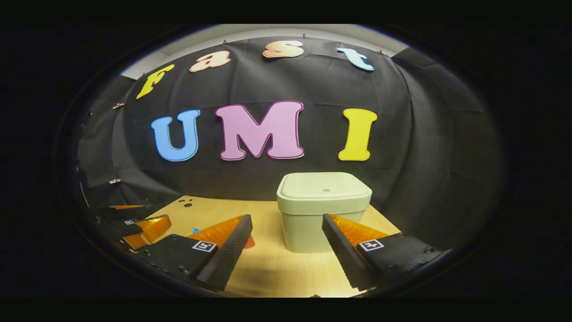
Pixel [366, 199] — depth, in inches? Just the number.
9.6

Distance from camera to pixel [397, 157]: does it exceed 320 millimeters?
yes

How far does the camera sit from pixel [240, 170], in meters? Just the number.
0.612

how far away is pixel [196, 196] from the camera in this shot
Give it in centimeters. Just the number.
70.9

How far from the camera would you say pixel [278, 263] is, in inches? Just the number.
12.5

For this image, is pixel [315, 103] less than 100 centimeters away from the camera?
yes

